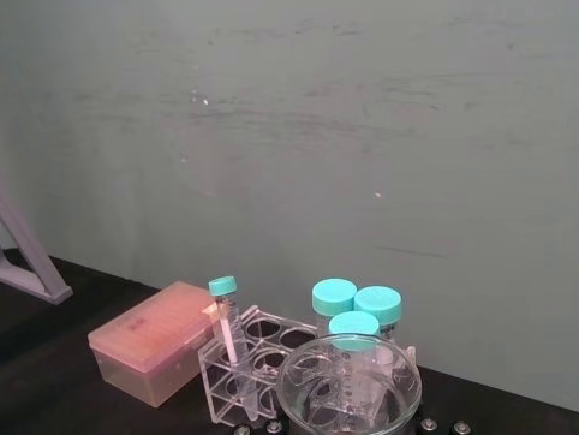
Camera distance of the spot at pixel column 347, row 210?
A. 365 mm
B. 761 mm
B
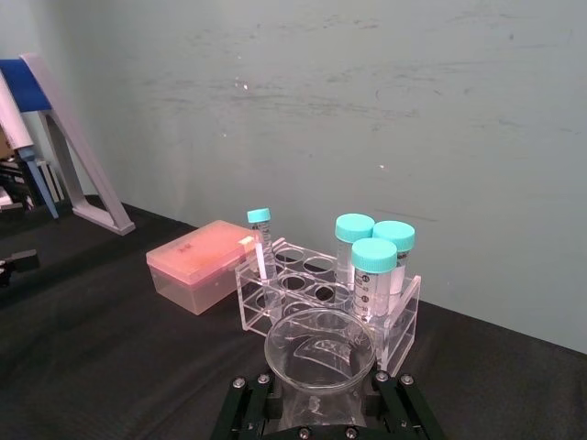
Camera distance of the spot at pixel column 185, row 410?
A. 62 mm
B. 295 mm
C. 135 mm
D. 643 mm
B
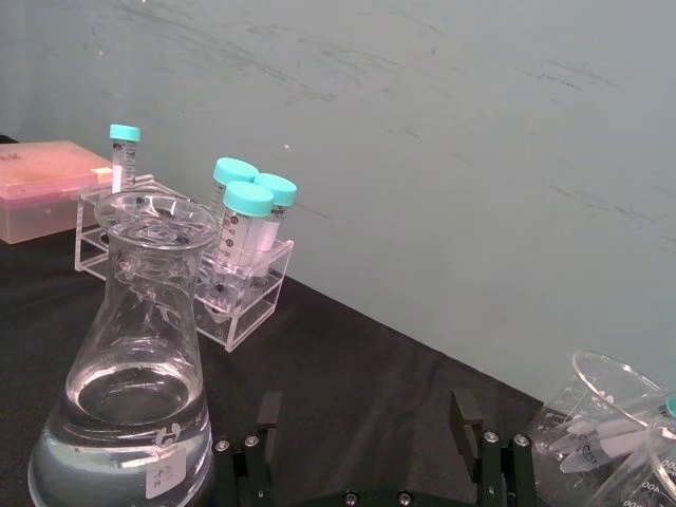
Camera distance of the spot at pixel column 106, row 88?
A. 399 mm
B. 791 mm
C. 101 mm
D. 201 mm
B
